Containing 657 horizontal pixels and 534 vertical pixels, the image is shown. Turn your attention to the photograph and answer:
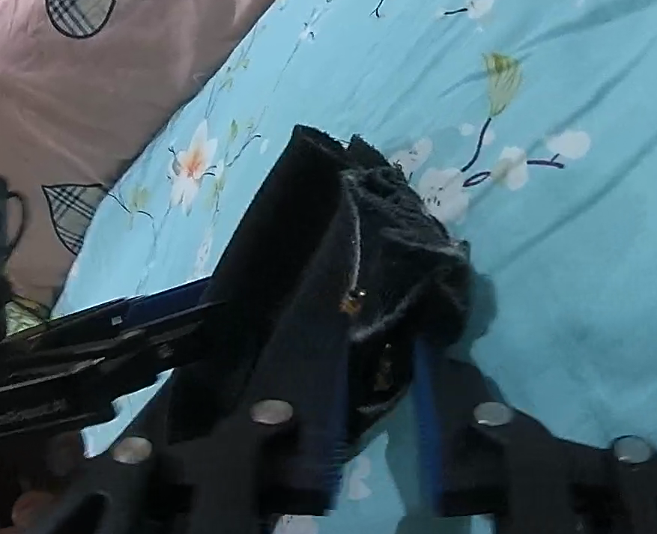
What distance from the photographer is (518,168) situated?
0.413 feet

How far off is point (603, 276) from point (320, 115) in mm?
207

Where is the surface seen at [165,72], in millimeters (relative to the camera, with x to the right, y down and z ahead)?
(-218, -244, 540)

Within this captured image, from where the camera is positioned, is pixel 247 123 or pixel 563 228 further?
pixel 247 123

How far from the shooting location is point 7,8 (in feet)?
1.53

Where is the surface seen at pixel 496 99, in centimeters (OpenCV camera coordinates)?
(5.8, -5.7, 14.6)

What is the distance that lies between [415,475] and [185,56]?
1.845 feet

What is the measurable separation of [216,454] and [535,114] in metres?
0.13

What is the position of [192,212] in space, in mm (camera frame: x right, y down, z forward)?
(-136, -52, 451)

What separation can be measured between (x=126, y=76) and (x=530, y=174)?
0.57 meters

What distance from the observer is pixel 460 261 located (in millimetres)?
116

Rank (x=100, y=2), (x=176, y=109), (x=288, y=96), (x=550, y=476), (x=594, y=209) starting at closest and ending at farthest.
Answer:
(x=550, y=476) < (x=594, y=209) < (x=288, y=96) < (x=100, y=2) < (x=176, y=109)

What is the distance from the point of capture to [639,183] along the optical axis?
0.293ft

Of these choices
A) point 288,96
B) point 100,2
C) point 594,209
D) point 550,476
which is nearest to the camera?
point 550,476

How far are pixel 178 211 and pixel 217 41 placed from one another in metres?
0.22

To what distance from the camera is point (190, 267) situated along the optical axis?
400mm

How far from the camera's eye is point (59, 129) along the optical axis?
0.57m

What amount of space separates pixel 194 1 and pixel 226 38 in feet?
0.21

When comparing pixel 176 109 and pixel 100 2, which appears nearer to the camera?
pixel 100 2

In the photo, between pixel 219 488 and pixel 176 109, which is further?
pixel 176 109

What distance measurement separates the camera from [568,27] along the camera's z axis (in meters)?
0.12

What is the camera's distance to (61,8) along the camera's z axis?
46.8 cm

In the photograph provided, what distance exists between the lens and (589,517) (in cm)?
6.2
